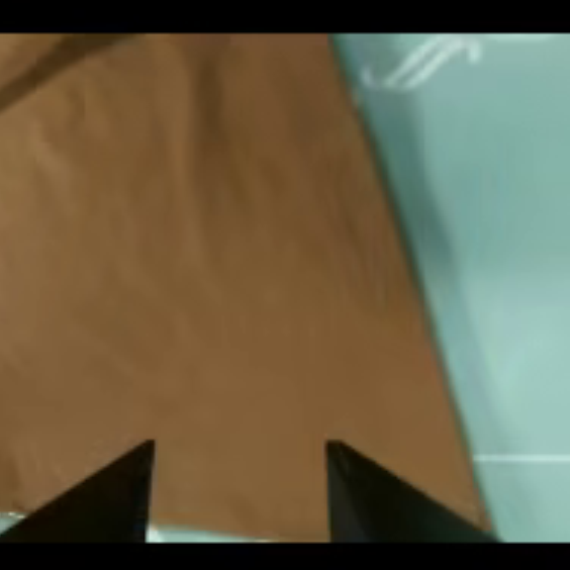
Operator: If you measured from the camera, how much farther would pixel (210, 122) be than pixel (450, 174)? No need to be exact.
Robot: About 4 centimeters
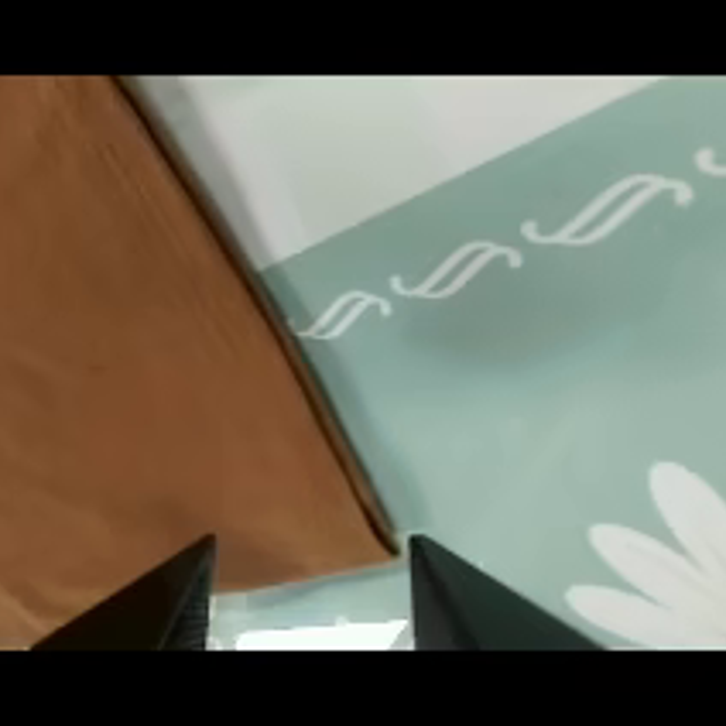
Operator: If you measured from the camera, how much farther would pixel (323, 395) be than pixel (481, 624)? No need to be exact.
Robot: About 8 centimeters
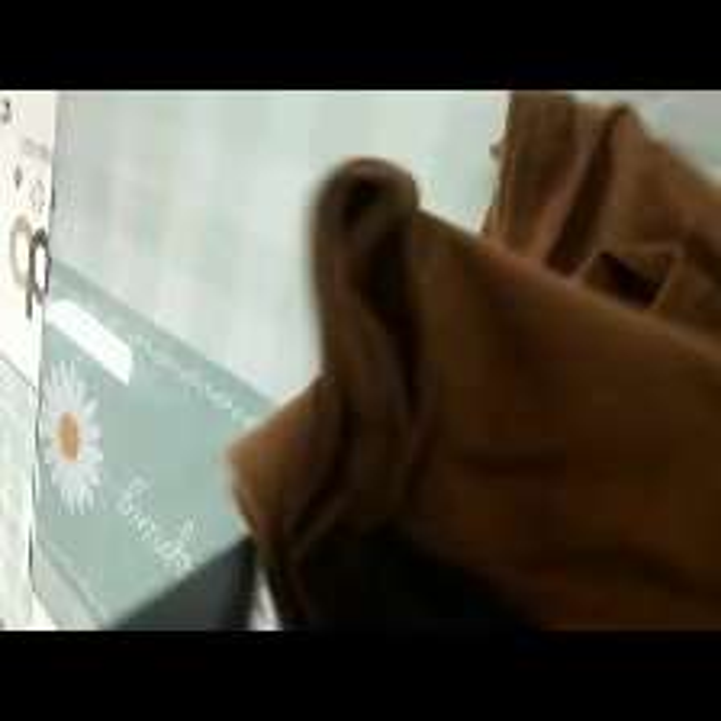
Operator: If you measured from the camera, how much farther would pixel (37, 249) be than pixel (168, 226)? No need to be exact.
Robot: About 17 centimeters
